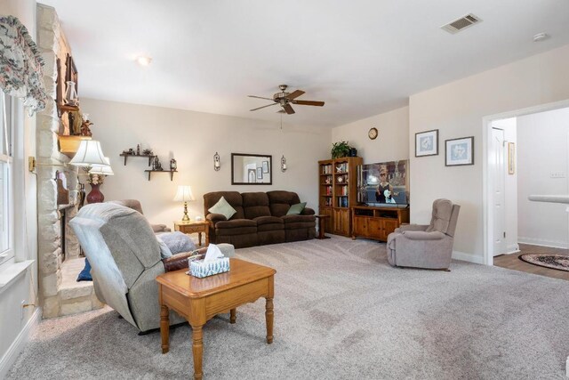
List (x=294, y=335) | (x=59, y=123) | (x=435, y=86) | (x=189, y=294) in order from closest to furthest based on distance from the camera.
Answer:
(x=189, y=294)
(x=294, y=335)
(x=59, y=123)
(x=435, y=86)

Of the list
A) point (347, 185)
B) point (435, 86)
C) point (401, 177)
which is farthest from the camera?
point (347, 185)

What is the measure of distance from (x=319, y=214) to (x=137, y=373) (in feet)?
18.5

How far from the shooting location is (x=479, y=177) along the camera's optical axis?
424 cm

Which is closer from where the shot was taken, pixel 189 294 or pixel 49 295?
pixel 189 294

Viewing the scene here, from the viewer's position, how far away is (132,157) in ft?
17.6

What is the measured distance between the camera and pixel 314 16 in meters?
2.77

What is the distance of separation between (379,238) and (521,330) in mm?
3521

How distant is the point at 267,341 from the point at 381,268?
7.98 feet

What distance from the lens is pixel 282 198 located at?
677 cm

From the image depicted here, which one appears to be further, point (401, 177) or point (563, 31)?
point (401, 177)

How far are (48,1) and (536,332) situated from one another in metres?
4.70

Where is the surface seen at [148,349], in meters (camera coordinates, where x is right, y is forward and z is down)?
(-0.93, 2.06, 1.09)

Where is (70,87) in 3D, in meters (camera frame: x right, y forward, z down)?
(-2.19, 3.08, -1.05)

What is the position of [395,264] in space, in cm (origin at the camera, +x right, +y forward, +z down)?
(150, 407, 101)

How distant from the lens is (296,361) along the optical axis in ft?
6.26

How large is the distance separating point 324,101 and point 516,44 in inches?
108

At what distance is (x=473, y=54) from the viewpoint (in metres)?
3.59

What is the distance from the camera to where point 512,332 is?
7.47ft

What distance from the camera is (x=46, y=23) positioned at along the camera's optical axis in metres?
2.51

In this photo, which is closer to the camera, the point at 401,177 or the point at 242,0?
the point at 242,0

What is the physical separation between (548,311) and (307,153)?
5.48 metres

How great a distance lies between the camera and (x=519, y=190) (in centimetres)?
592
